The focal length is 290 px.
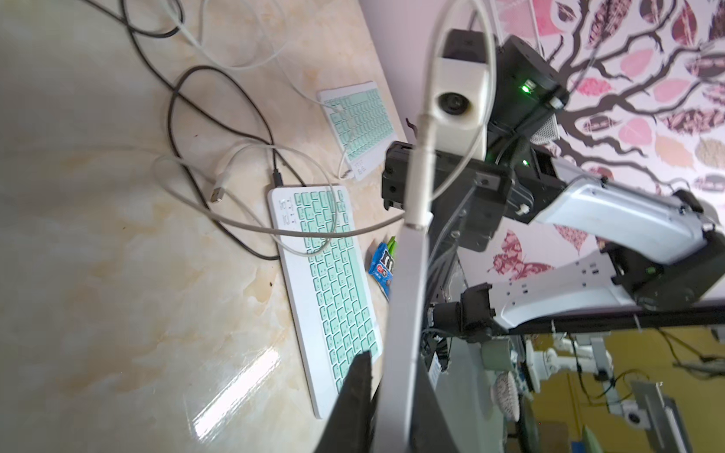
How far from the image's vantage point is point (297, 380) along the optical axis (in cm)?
32.4

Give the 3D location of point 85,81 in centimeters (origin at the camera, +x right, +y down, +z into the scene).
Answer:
(-20.4, -10.1, 22.2)

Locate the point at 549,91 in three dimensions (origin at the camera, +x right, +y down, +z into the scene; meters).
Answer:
(0.159, -0.108, 0.230)

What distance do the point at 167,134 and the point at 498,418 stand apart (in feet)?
3.344

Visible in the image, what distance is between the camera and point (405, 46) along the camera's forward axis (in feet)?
2.423

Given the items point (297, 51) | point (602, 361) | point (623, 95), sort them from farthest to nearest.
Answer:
point (602, 361) > point (623, 95) > point (297, 51)

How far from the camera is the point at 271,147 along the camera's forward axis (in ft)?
1.158

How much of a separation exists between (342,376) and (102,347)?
9.50 inches

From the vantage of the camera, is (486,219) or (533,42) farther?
(533,42)

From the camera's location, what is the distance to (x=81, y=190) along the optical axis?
211 mm

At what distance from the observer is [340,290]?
1.313 feet

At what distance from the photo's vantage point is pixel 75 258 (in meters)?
0.203

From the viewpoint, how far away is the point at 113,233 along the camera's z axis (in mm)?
221

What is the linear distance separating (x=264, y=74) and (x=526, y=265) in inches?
30.88

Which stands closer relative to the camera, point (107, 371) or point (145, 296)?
point (107, 371)

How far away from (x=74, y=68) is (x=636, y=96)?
0.872 meters

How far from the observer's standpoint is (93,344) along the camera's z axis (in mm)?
202

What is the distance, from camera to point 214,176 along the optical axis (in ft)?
0.958

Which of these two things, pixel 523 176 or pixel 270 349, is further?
pixel 270 349

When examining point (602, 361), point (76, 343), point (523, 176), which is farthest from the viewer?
point (602, 361)

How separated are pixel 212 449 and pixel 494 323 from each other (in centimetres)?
43.9

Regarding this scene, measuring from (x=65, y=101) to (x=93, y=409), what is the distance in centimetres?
19.1

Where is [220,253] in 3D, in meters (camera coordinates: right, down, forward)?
(-0.131, 0.022, 0.282)
